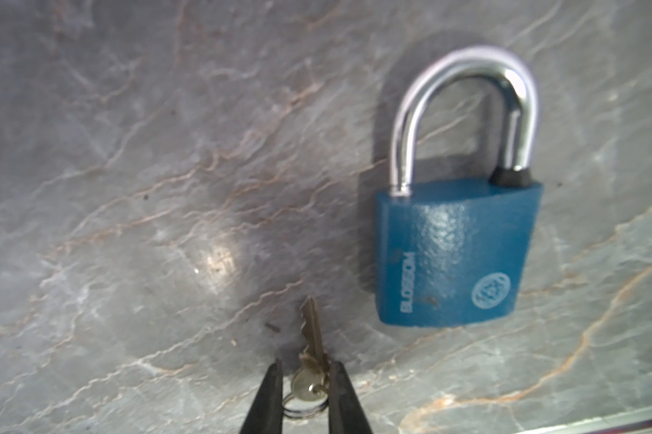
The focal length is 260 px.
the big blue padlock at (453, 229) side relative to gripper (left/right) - right
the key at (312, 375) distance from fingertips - 0.4 centimeters
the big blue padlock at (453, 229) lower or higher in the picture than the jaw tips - higher
